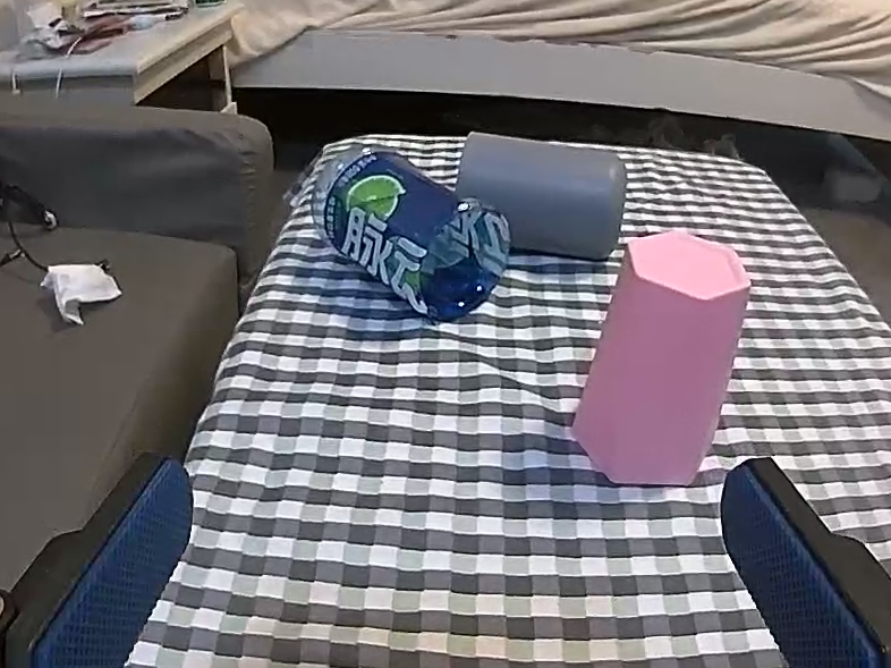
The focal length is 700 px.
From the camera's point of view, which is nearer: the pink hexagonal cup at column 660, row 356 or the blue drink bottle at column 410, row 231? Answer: The pink hexagonal cup
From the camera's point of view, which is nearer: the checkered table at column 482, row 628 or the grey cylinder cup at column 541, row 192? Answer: The checkered table
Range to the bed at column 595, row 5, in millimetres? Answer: ~1426mm
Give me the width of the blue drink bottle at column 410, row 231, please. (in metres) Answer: ~0.062m
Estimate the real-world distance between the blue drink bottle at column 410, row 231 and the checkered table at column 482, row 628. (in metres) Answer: ~0.198m
